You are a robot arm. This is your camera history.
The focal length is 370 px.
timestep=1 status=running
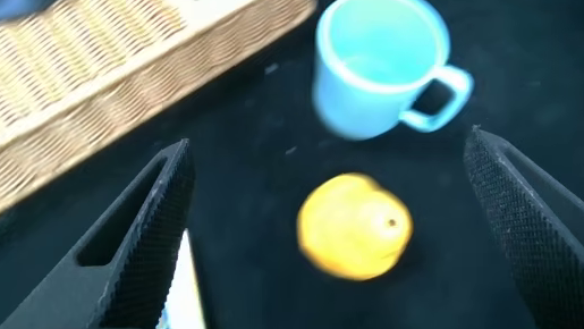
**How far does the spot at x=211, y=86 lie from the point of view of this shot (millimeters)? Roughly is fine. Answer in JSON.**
{"result_mm": 320}

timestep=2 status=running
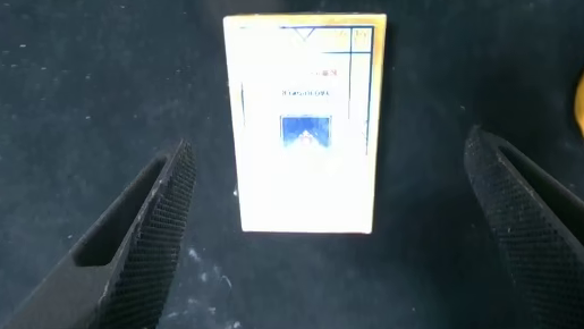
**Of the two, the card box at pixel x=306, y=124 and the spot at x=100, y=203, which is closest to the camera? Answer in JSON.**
{"result": "card box at pixel x=306, y=124"}

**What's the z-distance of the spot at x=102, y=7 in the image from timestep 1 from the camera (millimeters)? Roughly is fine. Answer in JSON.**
{"result_mm": 332}

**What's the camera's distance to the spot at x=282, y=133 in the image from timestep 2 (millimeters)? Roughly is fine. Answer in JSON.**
{"result_mm": 153}

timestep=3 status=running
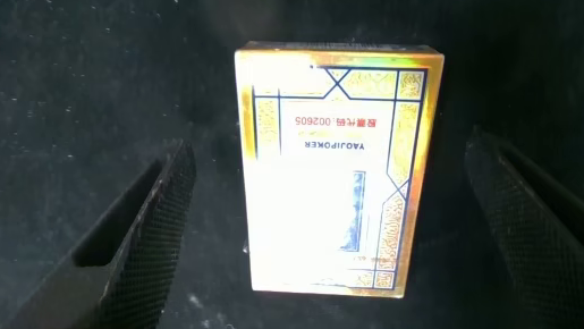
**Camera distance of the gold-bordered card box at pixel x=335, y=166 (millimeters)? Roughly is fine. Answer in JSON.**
{"result_mm": 120}

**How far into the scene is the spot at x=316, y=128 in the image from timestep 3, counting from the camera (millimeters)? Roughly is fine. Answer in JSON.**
{"result_mm": 114}

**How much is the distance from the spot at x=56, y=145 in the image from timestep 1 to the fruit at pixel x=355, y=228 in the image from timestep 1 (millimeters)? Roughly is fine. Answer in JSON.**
{"result_mm": 216}

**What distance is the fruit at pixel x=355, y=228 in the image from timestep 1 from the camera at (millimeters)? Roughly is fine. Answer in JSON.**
{"result_mm": 218}

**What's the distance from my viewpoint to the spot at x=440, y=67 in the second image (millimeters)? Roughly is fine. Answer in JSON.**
{"result_mm": 154}

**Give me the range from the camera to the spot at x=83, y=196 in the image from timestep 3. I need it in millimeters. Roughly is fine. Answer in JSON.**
{"result_mm": 157}

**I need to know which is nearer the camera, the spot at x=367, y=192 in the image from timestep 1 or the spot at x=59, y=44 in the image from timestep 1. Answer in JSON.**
{"result": "spot at x=367, y=192 in the image from timestep 1"}

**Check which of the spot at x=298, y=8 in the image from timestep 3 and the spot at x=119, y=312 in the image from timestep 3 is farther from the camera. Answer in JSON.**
{"result": "spot at x=298, y=8 in the image from timestep 3"}

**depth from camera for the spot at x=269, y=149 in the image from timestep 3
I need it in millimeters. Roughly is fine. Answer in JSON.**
{"result_mm": 119}

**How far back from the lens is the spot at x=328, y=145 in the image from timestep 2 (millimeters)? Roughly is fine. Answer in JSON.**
{"result_mm": 154}

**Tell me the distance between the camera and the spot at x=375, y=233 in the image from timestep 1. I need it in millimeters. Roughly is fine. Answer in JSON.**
{"result_mm": 207}

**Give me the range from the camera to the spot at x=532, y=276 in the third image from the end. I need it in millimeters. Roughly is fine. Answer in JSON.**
{"result_mm": 86}

